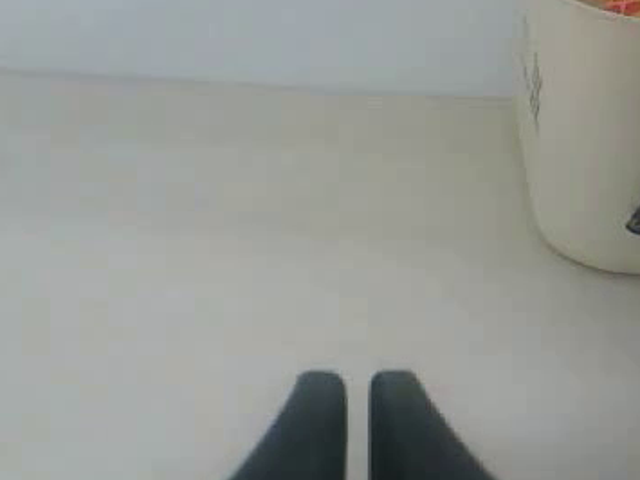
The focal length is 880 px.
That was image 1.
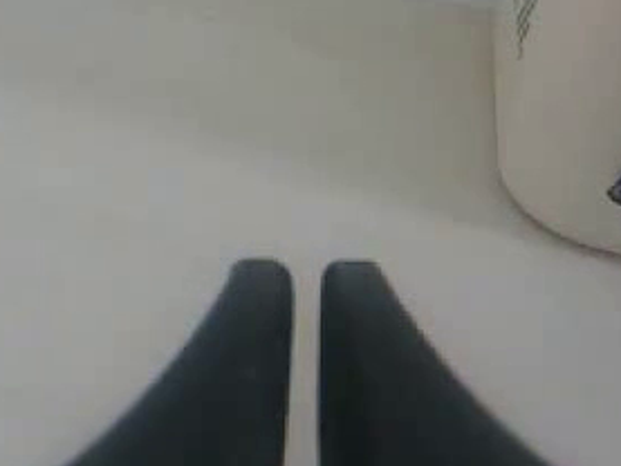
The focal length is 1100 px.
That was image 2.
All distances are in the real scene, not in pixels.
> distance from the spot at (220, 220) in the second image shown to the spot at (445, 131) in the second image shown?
In the real scene, the spot at (220, 220) in the second image shown and the spot at (445, 131) in the second image shown are separated by 5.6 inches, point to point.
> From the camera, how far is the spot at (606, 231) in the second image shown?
From the lens, the spot at (606, 231) in the second image shown is about 18.2 inches away.
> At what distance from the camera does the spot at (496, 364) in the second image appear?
The depth of the spot at (496, 364) in the second image is 16.2 inches.
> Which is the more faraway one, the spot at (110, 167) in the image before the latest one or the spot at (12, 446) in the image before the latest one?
Of the spot at (110, 167) in the image before the latest one and the spot at (12, 446) in the image before the latest one, the one with the larger depth is the spot at (110, 167) in the image before the latest one.
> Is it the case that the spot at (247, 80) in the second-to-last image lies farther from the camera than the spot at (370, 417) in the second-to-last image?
yes
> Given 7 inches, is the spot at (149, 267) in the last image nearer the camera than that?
no
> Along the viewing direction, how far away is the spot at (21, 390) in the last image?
In camera coordinates, the spot at (21, 390) in the last image has a depth of 14.2 inches.
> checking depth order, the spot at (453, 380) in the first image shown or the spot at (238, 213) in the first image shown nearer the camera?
Between the spot at (453, 380) in the first image shown and the spot at (238, 213) in the first image shown, the one that comes first in depth is the spot at (453, 380) in the first image shown.
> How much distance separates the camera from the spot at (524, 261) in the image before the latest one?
The spot at (524, 261) in the image before the latest one lies at roughly 18.6 inches from the camera.
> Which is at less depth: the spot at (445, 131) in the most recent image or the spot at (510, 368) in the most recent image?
Of the spot at (445, 131) in the most recent image and the spot at (510, 368) in the most recent image, the lower depth value goes to the spot at (510, 368) in the most recent image.
